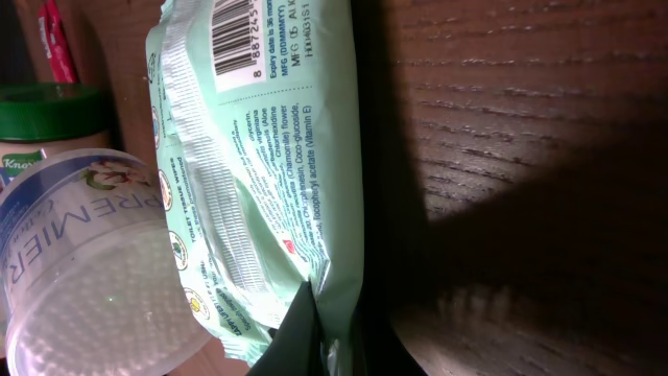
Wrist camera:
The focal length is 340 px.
In this image, the pale green wipes packet near (252,57) sits on the gripper's left.
In this image, the green lid near (49,111) sits on the gripper's left.
In the pointing direction, the distance still to close between the jaws and the green lid near (49,111) is 129 millimetres.
On the wrist cam picture, the pale green wipes packet near (252,57) is away from where the fingers aim, vertically, by 66 millimetres up.
In the gripper frame, the vertical correction needed to align with the green lid near (49,111) is 29 millimetres up.
